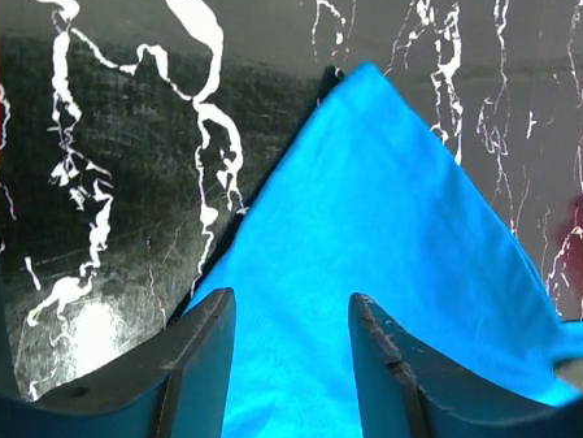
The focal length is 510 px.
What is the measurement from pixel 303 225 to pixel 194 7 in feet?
0.308

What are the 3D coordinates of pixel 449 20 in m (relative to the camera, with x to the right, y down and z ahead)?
(0.078, -0.097, 0.250)

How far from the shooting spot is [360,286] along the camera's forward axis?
0.237 metres

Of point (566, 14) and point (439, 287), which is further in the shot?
point (566, 14)

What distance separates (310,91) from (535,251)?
0.680 ft

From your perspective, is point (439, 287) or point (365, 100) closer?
point (365, 100)

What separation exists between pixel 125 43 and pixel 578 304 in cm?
36.5

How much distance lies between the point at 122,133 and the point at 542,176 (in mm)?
262

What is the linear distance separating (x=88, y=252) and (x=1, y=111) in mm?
51

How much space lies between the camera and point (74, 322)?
0.172 meters

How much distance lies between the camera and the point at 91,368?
178 millimetres

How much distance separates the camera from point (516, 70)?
286mm

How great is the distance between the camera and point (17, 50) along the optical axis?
15.1 cm

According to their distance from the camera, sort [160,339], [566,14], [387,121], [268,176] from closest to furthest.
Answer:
[160,339] < [268,176] < [387,121] < [566,14]

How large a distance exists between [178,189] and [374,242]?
0.319 feet

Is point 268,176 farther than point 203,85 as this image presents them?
Yes

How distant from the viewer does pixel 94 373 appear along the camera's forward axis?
3.30 inches

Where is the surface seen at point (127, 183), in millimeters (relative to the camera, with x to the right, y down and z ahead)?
(-56, -12, 175)

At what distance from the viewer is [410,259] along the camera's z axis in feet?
0.796

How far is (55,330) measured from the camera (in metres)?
0.169

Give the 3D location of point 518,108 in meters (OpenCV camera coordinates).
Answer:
(0.132, -0.064, 0.293)

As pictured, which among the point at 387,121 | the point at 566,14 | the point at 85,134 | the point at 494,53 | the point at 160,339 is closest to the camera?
the point at 160,339

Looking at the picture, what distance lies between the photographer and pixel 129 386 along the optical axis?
2.99 inches
